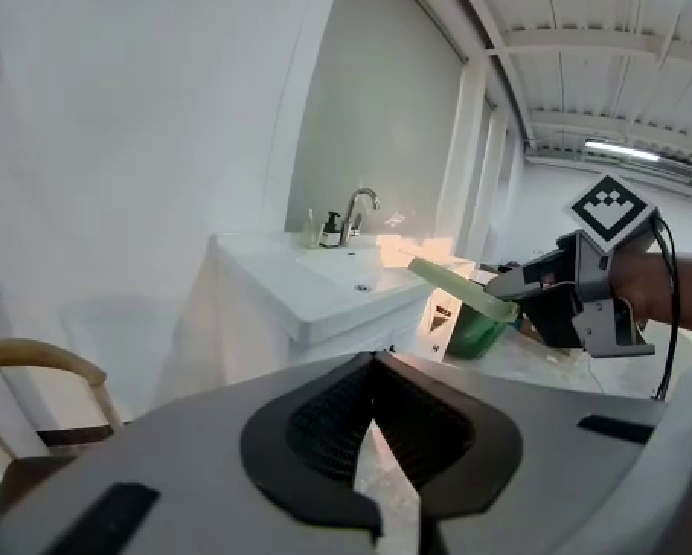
Query: Need the camera-distance difference: pixel (560, 109) minus the tray located at (461, 291). Give it in centimetres. Just the number.
Result: 186.3
Query: I want the depth gap: how far behind pixel (241, 118) is pixel (328, 87)? Give it in centimetres. Just the number.
Result: 26.5
Query: For this image, determine the depth of pixel (267, 115). Give it in centimetres. Just the number.
Result: 63.1
Query: 66 cm — is pixel (424, 340) closer than that to the camera? Answer yes or no.
Result: no
Query: At what distance from the camera does pixel (479, 298) appear? Give it in centimetres. Just the number.
Result: 23.8
Query: What's the depth to pixel (314, 313)? Give it in centimetres. Just the number.
Result: 39.9
Query: distance pixel (424, 340) and the tray located at (461, 291)
Give it in centimetres. Just the number.
Result: 73.4
